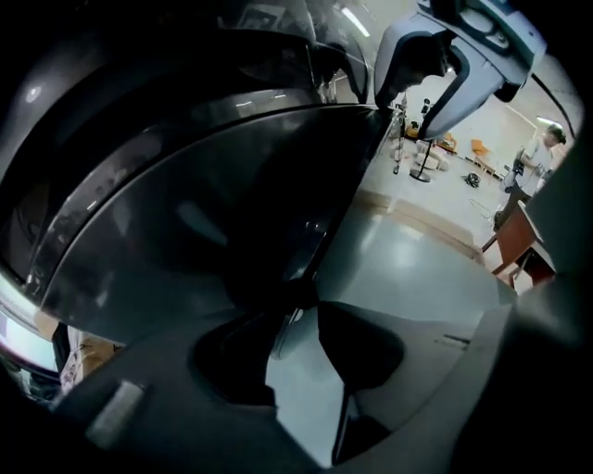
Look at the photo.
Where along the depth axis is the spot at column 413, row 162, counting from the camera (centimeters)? Close to 207.9cm.
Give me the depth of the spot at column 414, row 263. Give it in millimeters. I'd say 716mm.
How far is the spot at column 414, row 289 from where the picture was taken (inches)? The camera is 23.3in from the spot at column 414, row 289.
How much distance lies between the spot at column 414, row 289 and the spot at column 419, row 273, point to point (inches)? Looks like 5.3in.
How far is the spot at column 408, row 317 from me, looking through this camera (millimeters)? Approximately 496mm.
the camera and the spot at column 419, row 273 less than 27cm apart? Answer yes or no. no
